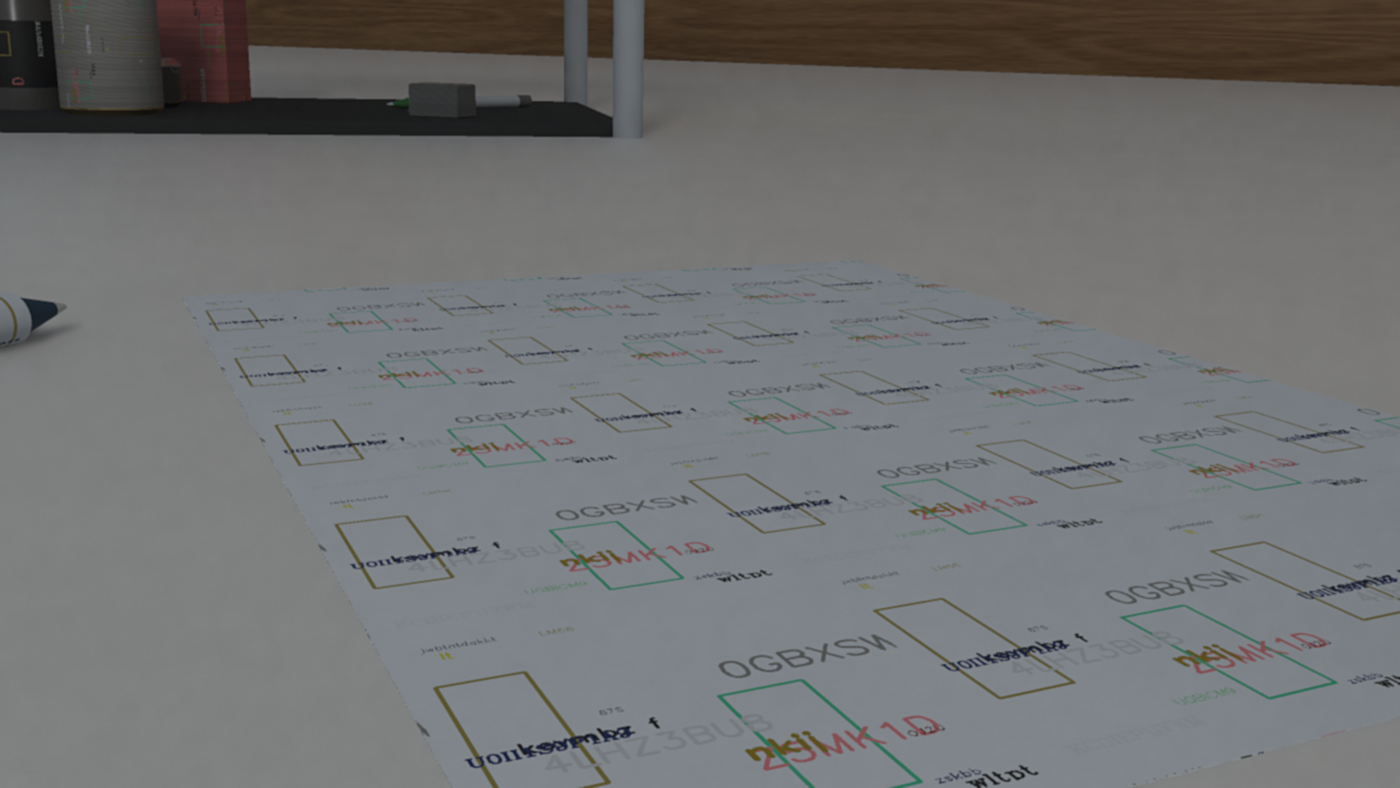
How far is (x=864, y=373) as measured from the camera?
0.304 m

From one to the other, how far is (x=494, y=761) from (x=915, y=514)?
94 millimetres

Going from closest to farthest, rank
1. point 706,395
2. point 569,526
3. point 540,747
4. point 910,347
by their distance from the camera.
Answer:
1. point 540,747
2. point 569,526
3. point 706,395
4. point 910,347

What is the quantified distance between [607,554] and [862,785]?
67mm

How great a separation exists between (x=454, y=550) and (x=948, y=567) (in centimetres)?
6.9

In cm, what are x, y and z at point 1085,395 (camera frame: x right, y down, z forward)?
(8.0, 0.0, 29.0)

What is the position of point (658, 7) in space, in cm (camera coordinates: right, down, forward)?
(-11.0, -102.9, 371.1)

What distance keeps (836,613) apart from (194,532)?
94 mm

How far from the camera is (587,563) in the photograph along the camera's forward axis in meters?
0.192

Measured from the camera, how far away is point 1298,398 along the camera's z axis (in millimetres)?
291

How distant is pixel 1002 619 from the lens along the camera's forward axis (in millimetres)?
177

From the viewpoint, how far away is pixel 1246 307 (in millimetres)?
393

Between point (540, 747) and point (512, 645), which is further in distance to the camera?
point (512, 645)

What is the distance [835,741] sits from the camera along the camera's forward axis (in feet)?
0.476

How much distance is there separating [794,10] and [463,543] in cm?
344.8

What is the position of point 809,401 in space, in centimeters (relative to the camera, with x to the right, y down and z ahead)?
(2.2, 0.2, 28.0)

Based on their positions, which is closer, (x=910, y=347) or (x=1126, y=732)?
(x=1126, y=732)

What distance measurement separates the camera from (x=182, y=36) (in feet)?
3.598

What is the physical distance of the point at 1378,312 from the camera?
0.390 meters

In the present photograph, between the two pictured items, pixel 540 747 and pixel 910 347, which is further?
pixel 910 347

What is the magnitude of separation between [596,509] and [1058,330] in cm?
18.0

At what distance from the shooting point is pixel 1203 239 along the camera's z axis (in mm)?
528

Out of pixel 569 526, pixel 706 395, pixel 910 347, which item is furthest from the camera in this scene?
pixel 910 347
